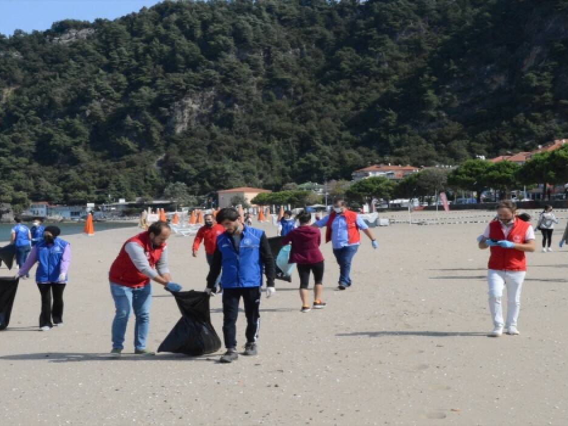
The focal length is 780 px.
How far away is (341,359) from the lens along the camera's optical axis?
23.4 feet

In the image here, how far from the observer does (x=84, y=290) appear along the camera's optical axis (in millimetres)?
14083

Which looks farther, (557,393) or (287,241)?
(287,241)

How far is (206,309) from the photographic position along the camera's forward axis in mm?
7429

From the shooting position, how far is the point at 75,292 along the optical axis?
542 inches

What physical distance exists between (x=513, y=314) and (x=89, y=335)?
476 cm

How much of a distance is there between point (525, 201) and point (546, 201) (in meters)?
5.83

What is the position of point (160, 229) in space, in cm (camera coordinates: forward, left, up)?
(717, 115, -15)

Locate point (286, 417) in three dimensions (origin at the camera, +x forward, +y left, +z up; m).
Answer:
(5.39, -0.02, -1.42)

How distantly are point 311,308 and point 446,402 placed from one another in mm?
4825

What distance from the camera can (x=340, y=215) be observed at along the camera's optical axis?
12.0 meters

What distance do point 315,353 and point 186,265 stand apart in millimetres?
11901

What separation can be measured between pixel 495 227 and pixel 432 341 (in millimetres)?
1341

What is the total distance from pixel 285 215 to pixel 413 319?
39.9ft

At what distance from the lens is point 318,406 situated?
5.65 meters

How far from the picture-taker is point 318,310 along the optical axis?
10308mm

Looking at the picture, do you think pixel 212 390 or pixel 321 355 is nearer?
pixel 212 390

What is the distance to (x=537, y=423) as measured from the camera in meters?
5.15

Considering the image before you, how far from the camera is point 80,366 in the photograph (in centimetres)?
722

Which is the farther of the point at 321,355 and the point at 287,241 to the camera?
the point at 287,241

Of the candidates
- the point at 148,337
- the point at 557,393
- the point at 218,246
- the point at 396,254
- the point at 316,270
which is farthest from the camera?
the point at 396,254

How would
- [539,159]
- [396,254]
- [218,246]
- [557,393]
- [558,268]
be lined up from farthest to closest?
[539,159] > [396,254] > [558,268] > [218,246] > [557,393]

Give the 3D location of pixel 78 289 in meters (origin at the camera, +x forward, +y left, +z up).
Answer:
(14.32, 3.82, -1.42)
